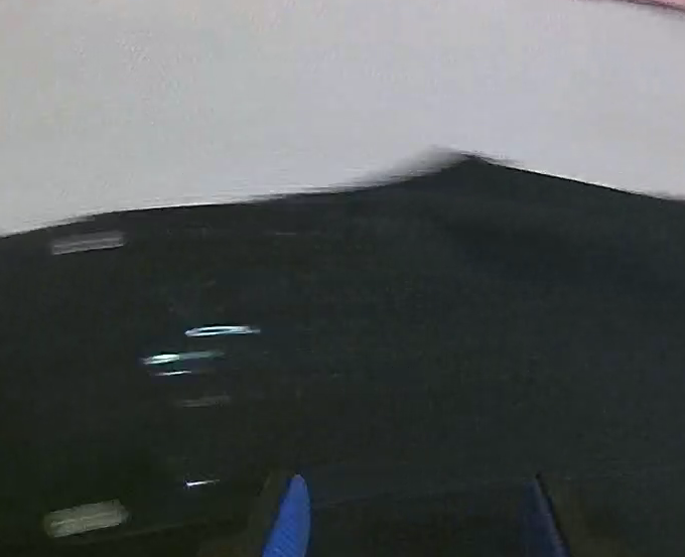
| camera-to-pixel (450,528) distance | 21.3cm |
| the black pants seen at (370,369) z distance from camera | 25.3cm |
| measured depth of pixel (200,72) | 38.8cm |
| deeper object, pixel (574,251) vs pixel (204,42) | pixel (204,42) |
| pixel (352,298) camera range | 27.4cm |
